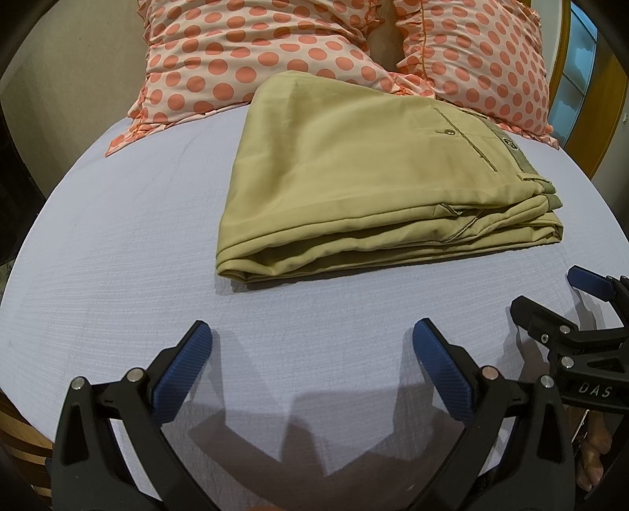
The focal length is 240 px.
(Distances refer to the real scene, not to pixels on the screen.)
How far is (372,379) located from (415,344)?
1.05 inches

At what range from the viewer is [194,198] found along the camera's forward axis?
0.565ft

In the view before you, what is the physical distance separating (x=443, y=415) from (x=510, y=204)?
155 millimetres

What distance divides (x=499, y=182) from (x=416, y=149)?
78 millimetres

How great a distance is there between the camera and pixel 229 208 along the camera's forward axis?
13.0cm

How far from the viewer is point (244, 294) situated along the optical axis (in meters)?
0.13

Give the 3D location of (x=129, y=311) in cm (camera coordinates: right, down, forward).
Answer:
(-11.7, 3.4, 11.8)

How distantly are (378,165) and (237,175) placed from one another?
3.95 inches

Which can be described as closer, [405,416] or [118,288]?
[405,416]

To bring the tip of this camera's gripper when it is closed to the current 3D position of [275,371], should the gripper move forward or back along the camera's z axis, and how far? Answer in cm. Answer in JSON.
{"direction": "back", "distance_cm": 2.5}

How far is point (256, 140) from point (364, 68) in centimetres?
26.4

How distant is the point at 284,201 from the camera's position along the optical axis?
137 mm

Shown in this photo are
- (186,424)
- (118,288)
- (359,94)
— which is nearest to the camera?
(186,424)

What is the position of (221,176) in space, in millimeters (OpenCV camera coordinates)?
(-78, -69, 186)

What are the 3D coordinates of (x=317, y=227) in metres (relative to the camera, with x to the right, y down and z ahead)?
(0.001, -0.015, 0.116)

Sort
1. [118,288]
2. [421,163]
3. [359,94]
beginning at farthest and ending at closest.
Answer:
[359,94], [421,163], [118,288]

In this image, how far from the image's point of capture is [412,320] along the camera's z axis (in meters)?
0.12

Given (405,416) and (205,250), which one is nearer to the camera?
(405,416)

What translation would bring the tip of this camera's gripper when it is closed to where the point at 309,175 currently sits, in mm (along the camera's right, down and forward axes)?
(-3, -90, 27)

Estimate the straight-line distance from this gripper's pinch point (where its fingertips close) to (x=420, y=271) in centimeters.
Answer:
6.9

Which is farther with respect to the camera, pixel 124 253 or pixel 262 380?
pixel 124 253

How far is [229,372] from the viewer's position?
10.3cm

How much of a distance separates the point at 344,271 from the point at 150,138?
0.32 m

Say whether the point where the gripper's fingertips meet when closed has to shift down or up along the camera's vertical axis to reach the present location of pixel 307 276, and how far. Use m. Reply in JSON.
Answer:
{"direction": "up", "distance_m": 0.025}

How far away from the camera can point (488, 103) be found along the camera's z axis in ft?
0.92

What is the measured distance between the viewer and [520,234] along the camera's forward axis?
14.3 centimetres

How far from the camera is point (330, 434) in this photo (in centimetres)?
8.8
